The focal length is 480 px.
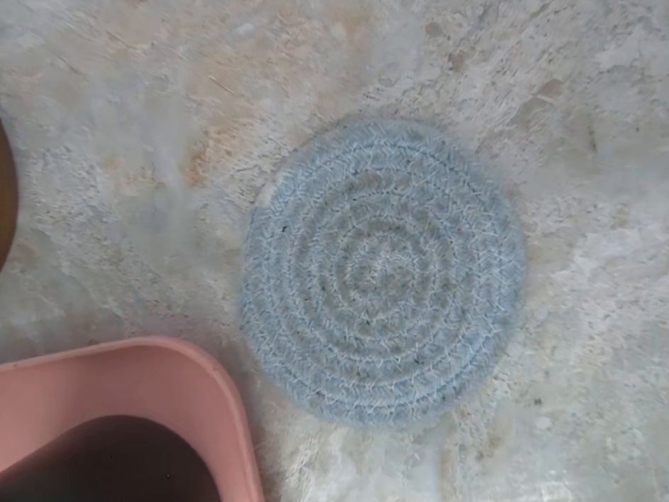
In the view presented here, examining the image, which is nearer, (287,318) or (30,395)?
(287,318)

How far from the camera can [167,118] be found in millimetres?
196

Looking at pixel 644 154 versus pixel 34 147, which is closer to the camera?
pixel 644 154

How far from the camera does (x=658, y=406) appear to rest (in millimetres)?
167

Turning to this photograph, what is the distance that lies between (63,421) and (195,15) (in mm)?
163

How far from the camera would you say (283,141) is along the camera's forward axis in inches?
7.37

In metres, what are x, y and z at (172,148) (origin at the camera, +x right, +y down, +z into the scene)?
(-0.061, -0.037, 0.196)

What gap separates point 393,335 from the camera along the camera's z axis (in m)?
0.185

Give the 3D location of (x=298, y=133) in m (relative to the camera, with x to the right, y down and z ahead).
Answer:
(-0.013, -0.042, 0.186)

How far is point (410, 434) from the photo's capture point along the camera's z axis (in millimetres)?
186

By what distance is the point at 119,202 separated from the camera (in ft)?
0.664

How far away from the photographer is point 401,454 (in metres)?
0.187

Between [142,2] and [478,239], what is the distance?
0.502 ft

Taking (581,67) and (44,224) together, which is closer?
(581,67)

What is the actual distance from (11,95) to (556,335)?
23.2 centimetres

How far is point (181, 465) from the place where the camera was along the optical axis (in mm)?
188

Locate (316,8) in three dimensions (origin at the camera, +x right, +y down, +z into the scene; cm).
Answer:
(-0.6, -8.4, 18.3)

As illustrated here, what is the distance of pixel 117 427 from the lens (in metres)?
0.193

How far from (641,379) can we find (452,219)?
0.301ft

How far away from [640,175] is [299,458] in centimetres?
16.6

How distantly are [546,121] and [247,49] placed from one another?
11.5 centimetres
